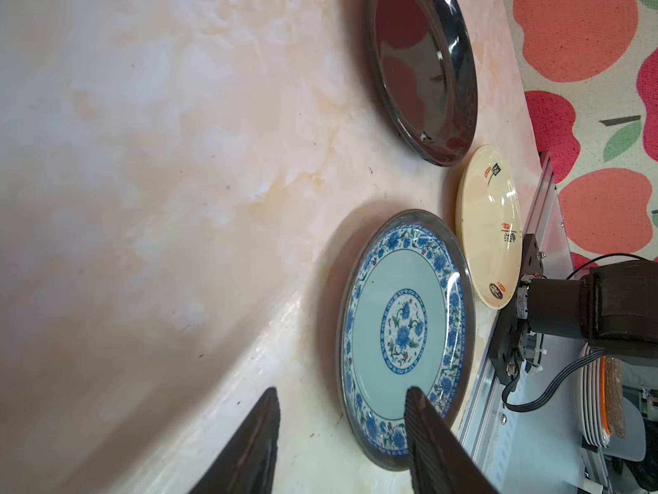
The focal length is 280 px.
For the cream plate at (487, 203) to be deleted by the crop, which half of the frame should be trimmed off, right or left? -> Right
Starting from the centre of the picture, which direction leads away from the cream plate at (487, 203), left or right? -> Left
